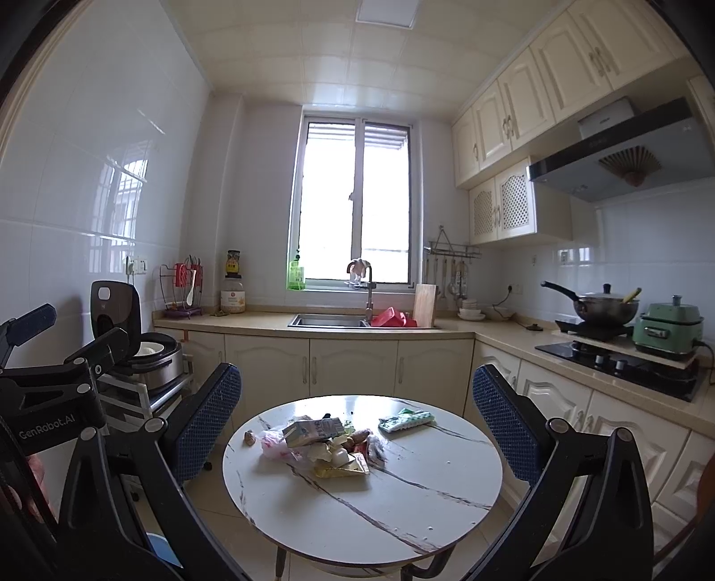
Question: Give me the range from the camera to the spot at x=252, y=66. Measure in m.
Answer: 1.254

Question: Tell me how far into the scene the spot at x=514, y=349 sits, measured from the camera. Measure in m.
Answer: 0.957

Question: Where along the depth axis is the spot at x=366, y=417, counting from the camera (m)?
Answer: 0.599

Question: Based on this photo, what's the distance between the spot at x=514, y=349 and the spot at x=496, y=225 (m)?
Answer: 0.829

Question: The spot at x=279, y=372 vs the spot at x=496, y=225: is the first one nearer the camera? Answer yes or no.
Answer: Yes

